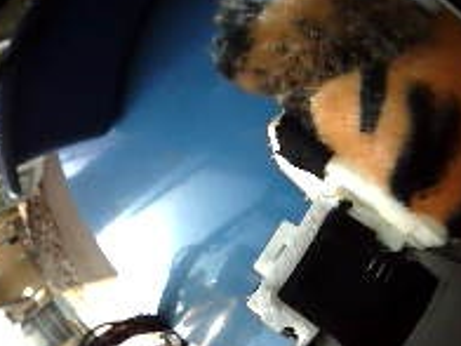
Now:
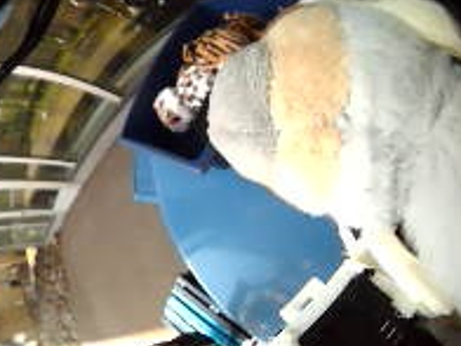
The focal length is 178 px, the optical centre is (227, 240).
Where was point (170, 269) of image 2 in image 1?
hidden
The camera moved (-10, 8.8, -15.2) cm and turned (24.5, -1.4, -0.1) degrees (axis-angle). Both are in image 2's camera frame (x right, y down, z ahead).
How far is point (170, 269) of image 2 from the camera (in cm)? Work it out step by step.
In image 1: hidden, so can't triangulate
Depth ≈ 139.8 cm
